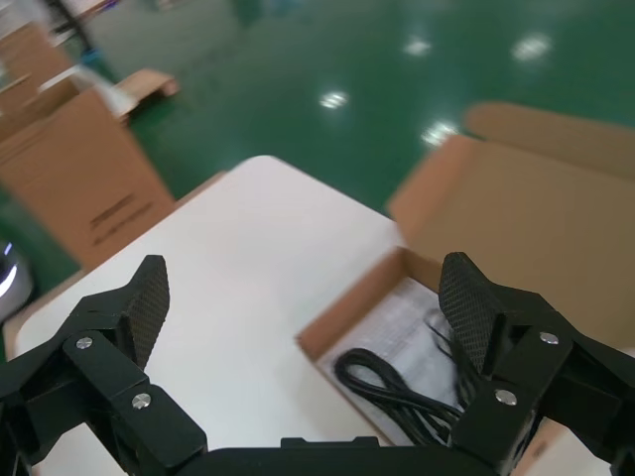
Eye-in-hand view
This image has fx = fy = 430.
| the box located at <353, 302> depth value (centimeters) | 53.4 |
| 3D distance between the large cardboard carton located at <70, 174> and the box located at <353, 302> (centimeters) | 118.8 |
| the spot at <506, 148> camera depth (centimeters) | 55.3 |
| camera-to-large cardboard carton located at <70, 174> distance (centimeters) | 132.7 |
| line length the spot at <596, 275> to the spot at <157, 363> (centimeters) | 54.8 |
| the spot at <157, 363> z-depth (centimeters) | 60.8 |
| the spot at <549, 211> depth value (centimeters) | 49.1 |
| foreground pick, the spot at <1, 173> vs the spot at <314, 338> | spot at <314, 338> |
